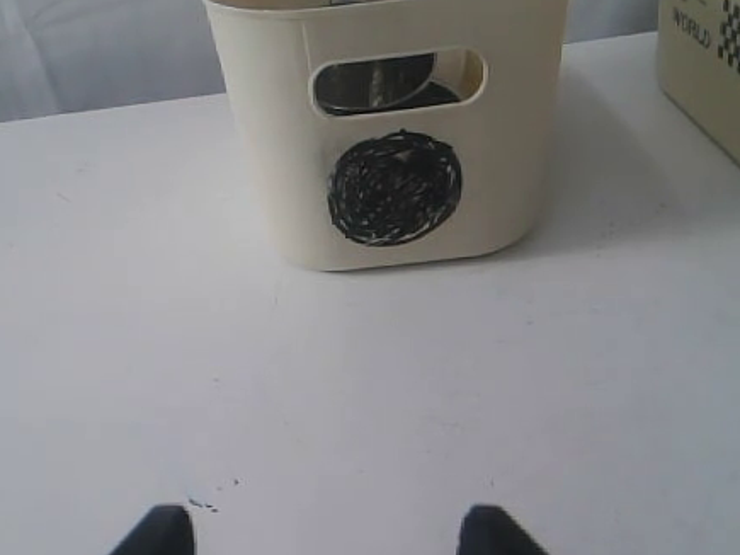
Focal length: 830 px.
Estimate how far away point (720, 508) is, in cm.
29.2
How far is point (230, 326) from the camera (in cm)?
41.6
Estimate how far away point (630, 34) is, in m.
0.69
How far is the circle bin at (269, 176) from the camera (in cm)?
37.9
